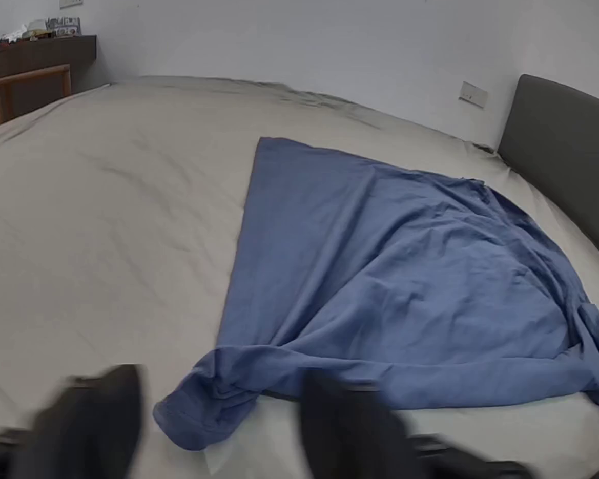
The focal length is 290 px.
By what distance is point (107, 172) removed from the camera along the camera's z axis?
1.091ft

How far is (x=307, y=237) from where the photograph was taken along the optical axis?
0.998 ft

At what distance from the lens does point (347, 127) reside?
816 millimetres

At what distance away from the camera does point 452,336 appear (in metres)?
0.238

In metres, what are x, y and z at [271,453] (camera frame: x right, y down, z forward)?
(-0.008, 0.122, 0.139)

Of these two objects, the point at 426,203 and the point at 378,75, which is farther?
the point at 378,75

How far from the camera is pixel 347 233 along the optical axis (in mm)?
319

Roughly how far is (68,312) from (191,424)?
13.0 cm

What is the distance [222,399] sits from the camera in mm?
143

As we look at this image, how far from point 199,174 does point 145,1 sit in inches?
53.69

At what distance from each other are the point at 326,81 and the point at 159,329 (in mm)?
1396

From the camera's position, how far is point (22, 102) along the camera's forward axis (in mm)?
704

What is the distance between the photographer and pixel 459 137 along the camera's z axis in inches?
55.83

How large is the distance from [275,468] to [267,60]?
1.464 metres

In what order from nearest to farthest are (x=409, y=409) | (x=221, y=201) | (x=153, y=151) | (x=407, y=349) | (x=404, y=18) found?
(x=409, y=409) → (x=407, y=349) → (x=221, y=201) → (x=153, y=151) → (x=404, y=18)

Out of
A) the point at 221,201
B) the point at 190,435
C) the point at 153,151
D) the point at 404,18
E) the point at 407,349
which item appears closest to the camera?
the point at 190,435

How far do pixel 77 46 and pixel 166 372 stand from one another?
62.49 inches

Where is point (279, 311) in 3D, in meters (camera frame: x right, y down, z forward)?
(-0.014, 0.054, 0.217)

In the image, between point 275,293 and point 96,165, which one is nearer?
point 275,293

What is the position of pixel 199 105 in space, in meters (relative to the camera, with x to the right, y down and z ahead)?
(-0.263, -0.377, 0.722)

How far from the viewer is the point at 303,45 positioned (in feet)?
3.883

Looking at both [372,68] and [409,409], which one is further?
[372,68]

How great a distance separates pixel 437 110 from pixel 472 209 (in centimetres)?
111.8
